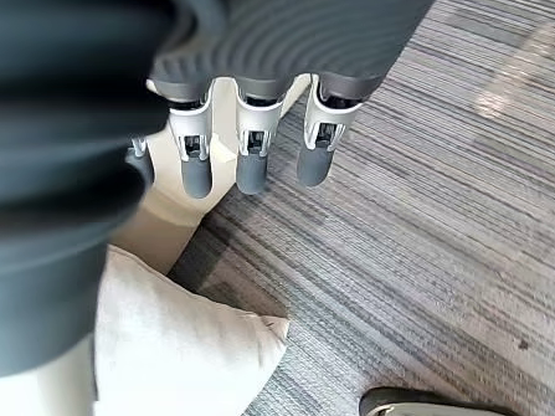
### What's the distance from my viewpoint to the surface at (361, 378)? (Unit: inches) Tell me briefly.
Maybe 22 inches.

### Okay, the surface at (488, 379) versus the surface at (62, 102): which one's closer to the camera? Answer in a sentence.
The nearer one is the surface at (62, 102).

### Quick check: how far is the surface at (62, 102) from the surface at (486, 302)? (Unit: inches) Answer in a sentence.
It's about 24 inches.

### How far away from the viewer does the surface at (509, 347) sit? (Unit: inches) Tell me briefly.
About 21 inches.

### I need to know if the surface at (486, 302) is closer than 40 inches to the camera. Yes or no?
yes

